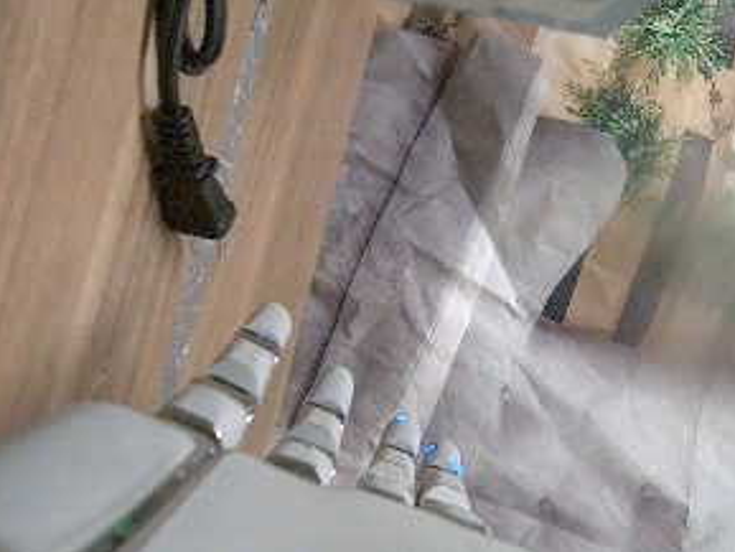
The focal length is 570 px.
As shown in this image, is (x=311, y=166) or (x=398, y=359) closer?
(x=311, y=166)

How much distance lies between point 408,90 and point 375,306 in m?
0.195

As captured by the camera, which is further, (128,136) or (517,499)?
(517,499)

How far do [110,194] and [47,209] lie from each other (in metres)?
0.029

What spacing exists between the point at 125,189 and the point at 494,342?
15.41 inches

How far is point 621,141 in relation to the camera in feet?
1.713

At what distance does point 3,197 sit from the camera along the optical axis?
161 mm

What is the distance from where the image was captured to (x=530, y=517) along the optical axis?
497 mm

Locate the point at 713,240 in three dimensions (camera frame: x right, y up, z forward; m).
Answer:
(0.322, 0.030, 0.506)

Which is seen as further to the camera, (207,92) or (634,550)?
(634,550)

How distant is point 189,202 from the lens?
0.758ft

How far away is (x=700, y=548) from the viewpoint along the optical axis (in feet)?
1.571

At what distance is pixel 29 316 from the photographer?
0.583 feet

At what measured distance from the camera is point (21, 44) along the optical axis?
6.22 inches

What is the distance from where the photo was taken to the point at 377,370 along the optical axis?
20.74 inches

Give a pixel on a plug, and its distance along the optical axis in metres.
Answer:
[181, 120], 0.217 metres

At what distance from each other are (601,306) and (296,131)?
32.8 centimetres

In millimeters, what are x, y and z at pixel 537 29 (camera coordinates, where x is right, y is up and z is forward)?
(161, 209, 547)
